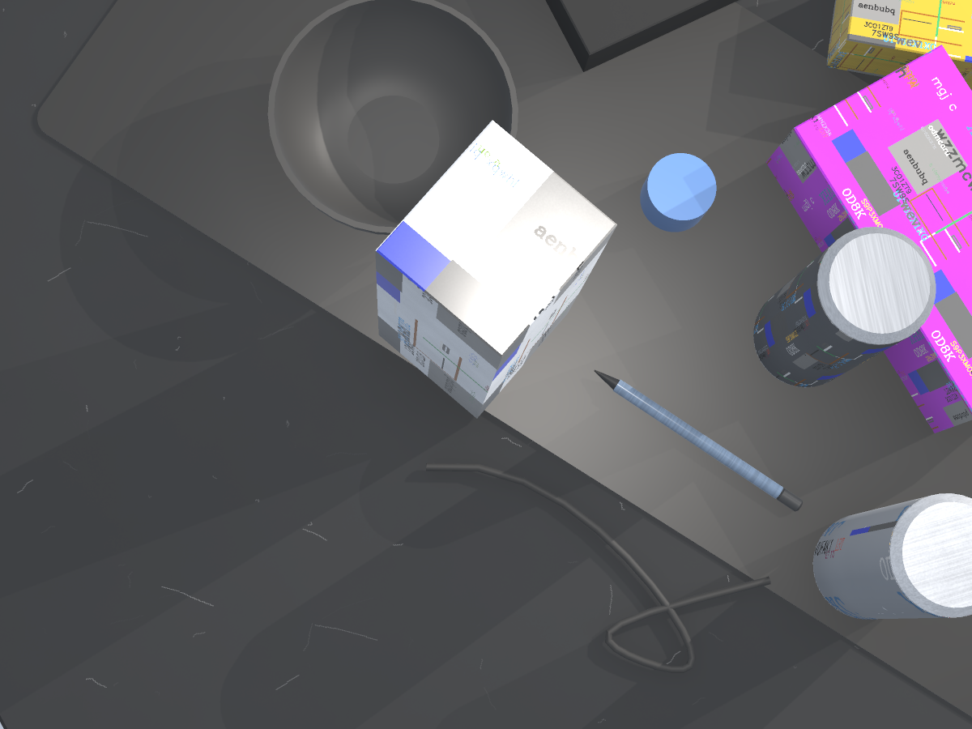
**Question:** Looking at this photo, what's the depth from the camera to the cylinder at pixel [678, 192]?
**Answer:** From the viewpoint of this photo, the cylinder at pixel [678, 192] is 811 mm away.

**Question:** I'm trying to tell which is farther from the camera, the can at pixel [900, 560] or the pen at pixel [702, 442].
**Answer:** Of the can at pixel [900, 560] and the pen at pixel [702, 442], the one with the larger depth is the pen.

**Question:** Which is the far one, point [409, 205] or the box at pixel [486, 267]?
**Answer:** Of the pair point [409, 205] and the box at pixel [486, 267], the one farther out is point [409, 205].

